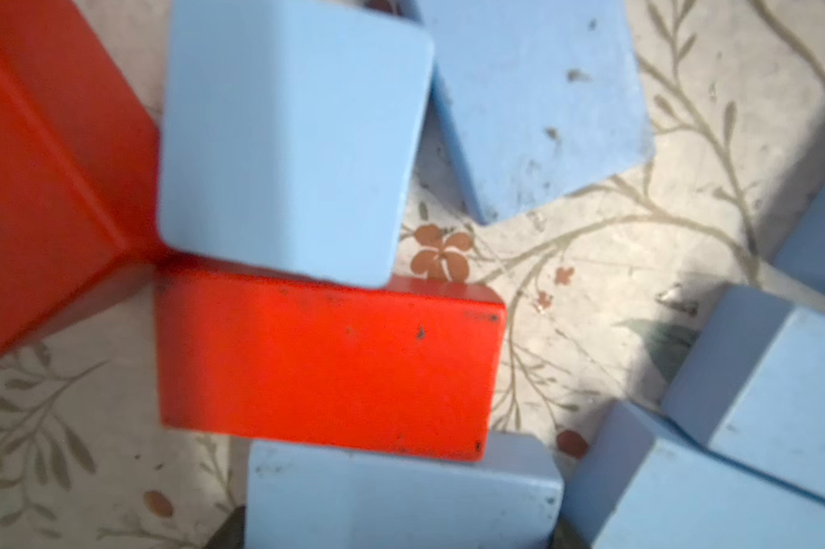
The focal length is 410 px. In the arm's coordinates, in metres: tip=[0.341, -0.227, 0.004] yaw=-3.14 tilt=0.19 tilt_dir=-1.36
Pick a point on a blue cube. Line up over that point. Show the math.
Blue cube: at (355, 515)
Spot straight below the gripper: (406, 521)
Error right in the image ~ -0.009 m
Error up in the image ~ 0.015 m
Image right, in the arm's axes = (cos(yaw), sin(yaw)) = (cos(-3.14), sin(-3.14)) = (-1.000, -0.002)
Image up, in the arm's axes = (-sin(yaw), cos(yaw)) = (0.002, -1.000)
Move = error right * image right + error up * image up = -0.009 * (-1.000, -0.002) + 0.015 * (0.002, -1.000) = (0.009, -0.015) m
Goal = tip + move = (0.341, -0.227) + (0.009, -0.015) = (0.350, -0.242) m
Distance to move = sqrt(0.009**2 + (-0.015)**2) = 0.017 m
Lined up already (within 0.02 m)? 0.017 < 0.02, so yes
